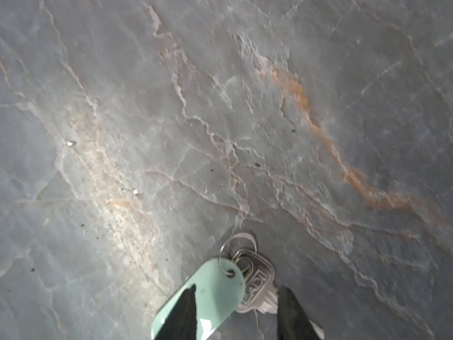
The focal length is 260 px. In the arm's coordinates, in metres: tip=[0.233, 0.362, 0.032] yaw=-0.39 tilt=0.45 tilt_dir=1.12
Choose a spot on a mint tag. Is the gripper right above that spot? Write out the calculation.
Mint tag: pixel (209, 285)
Going straight down, the gripper lands at: (231, 279)
Error right in the picture ≈ -0.010 m
Error up in the picture ≈ -0.002 m
Picture right, in the arm's axes = (cos(yaw), sin(yaw)) = (cos(-0.39), sin(-0.39)) = (0.925, -0.380)
Picture up, in the arm's axes = (-sin(yaw), cos(yaw)) = (0.380, 0.925)
Move = error right × picture right + error up × picture up = -0.010 × (0.925, -0.380) + (-0.002) × (0.380, 0.925) = (-0.010, 0.002) m
New position = tip + move = (0.233, 0.362) + (-0.010, 0.002) = (0.223, 0.364) m
Distance to move = √((-0.010)² + 0.002²) = 0.010 m
Lined up (within 0.02 m)? 0.010 < 0.02, so yes
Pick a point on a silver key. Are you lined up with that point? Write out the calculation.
Silver key: pixel (258, 281)
Going straight down, the gripper lands at: (231, 279)
Error right in the picture ≈ 0.012 m
Error up in the picture ≈ -0.003 m
Picture right, in the arm's axes = (cos(yaw), sin(yaw)) = (cos(-0.39), sin(-0.39)) = (0.925, -0.380)
Picture up, in the arm's axes = (-sin(yaw), cos(yaw)) = (0.380, 0.925)
Move = error right × picture right + error up × picture up = 0.012 × (0.925, -0.380) + (-0.003) × (0.380, 0.925) = (0.010, -0.007) m
New position = tip + move = (0.233, 0.362) + (0.010, -0.007) = (0.243, 0.355) m
Distance to move = √(0.010² + (-0.007)²) = 0.012 m
Lined up (within 0.02 m)? 0.012 < 0.02, so yes
